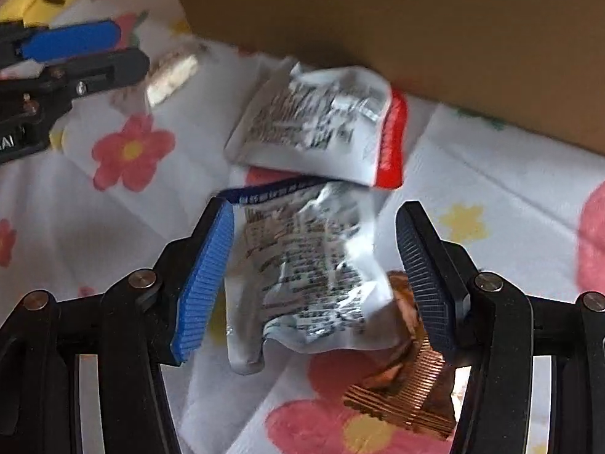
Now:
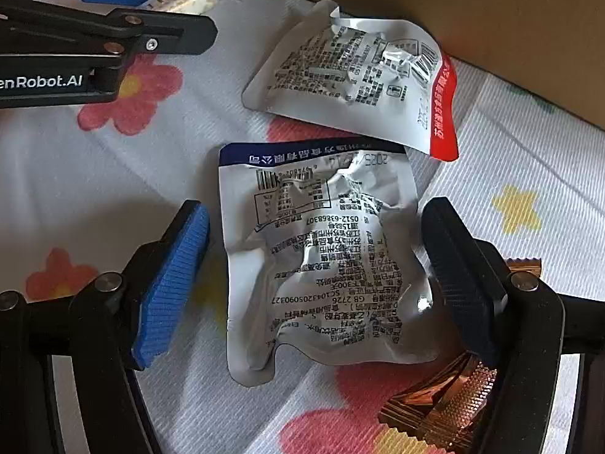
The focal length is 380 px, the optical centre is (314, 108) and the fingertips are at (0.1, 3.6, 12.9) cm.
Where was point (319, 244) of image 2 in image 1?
[292, 260]
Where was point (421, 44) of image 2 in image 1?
[369, 88]
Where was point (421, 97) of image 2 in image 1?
[368, 136]
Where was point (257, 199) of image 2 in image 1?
[246, 231]
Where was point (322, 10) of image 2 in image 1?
[285, 67]
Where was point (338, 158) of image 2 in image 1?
[309, 191]
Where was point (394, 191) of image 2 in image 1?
[354, 214]
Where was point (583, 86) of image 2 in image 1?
[530, 101]
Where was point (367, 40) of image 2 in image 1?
[319, 92]
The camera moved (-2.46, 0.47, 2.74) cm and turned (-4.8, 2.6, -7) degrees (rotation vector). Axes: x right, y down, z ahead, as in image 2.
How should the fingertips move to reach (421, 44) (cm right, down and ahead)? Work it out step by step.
In image 1: (369, 88)
Lens distortion: small
Without the rotation = (369, 88) rotated by (4.8, -2.6, 7) degrees = (356, 62)
Parallax in x = 356 - 421 = -65 px
Pixels from centre = 356 - 314 = 42 px
Depth = (focal length * move right - pixels from centre * move ahead) / parallax = (380 * (-2.46) - 42 * 2.74) / (-65) = (-934.8 - 115.08) / (-65) = -1049.88 / (-65) = 16.2 cm
Right of the camera ≈ 4.7 cm
Down from the camera ≈ -2.8 cm
Offset = (right, down, depth) - fingertips = (4.7, -2.8, 16.2) - (0.1, 3.6, 12.9) = (4.6, -6.4, 3.3) cm
Is that point where the fingertips would close? no
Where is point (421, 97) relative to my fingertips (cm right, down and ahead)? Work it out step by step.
In image 1: (368, 136)
Lens distortion: small
Without the rotation = (368, 136) rotated by (4.8, -2.6, 7) degrees = (349, 109)
Parallax in x = 349 - 421 = -72 px
Pixels from centre = 349 - 314 = 35 px
Depth = (focal length * move right - pixels from centre * move ahead) / parallax = (380 * (-2.46) - 35 * 2.74) / (-72) = (-934.8 - 95.9) / (-72) = -1030.7 / (-72) = 14.3 cm
Right of the camera = (x - centre x) * depth / focal length = (421 - 314) * 14.3 / 380 = 4.0 cm
Down from the camera = (y - centre y) * depth / focal length = (97 - 108) * 14.3 / 380 = -0.4 cm
Offset = (right, down, depth) - fingertips = (4.0, -0.4, 14.3) - (0.1, 3.6, 12.9) = (3.9, -4.0, 1.4) cm
Is that point where the fingertips would close? no
